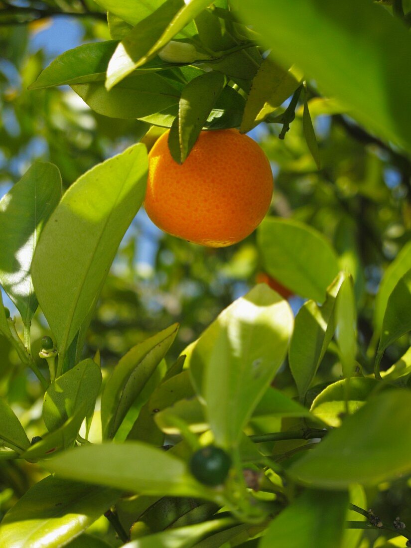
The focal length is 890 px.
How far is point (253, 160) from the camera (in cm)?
33.5
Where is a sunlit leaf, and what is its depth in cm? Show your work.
Pixel: (86, 239)
Opposite edges: (60, 356), (133, 146)
Apparent size = sqrt((133 - 60)^2 + (356 - 146)^2) = 222 px
Actual size: about 7.1 cm
Distance from the camera = focal length * actual size / apparent size = 890 * 7.1 / 222 = 28.5 cm
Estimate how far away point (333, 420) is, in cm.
28.4
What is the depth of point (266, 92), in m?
0.294
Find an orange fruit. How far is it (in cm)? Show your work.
Pixel: (209, 188)
Opposite edges: (144, 202), (272, 177)
Apparent size = sqrt((272 - 144)^2 + (202 - 177)^2) = 130 px
Actual size: about 4.9 cm
Distance from the camera = focal length * actual size / apparent size = 890 * 4.9 / 130 = 33.5 cm
